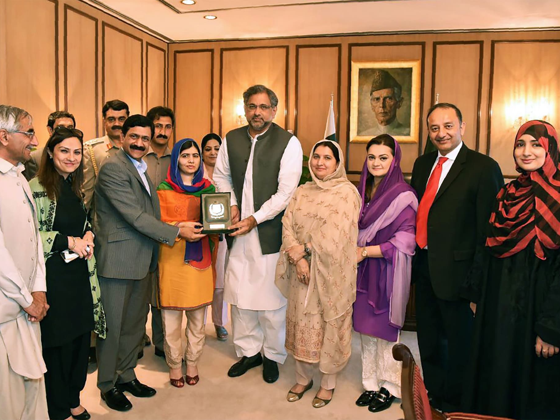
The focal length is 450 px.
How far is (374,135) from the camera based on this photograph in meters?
6.52

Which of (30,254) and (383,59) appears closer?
(30,254)

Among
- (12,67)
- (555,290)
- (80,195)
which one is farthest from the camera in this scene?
(12,67)

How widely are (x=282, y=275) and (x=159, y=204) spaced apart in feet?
3.05

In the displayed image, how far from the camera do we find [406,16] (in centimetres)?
559

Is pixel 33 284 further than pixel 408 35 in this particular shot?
No

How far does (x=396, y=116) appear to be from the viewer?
6.38m

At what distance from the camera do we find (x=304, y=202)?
9.40ft

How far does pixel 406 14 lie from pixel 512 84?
6.19 ft

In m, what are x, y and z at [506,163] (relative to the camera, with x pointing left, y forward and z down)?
(-3.18, 6.33, -0.66)

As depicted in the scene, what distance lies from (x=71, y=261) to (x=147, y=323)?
2.15m

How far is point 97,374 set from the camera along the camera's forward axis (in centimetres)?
275

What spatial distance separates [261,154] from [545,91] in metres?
4.95

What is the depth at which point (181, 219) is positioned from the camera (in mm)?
2976

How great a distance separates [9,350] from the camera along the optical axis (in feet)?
6.64

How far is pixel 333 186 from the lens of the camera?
2.80m

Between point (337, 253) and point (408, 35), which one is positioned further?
point (408, 35)

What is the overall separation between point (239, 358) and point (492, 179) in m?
2.30

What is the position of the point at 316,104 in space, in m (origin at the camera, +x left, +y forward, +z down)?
(-0.53, 6.62, -1.56)

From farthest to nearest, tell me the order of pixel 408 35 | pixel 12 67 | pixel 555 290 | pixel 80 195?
pixel 408 35, pixel 12 67, pixel 80 195, pixel 555 290

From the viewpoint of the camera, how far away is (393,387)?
2.86 meters

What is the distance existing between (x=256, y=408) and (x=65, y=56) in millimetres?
4134

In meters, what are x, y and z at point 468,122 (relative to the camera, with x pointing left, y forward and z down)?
(-2.64, 6.34, -1.22)
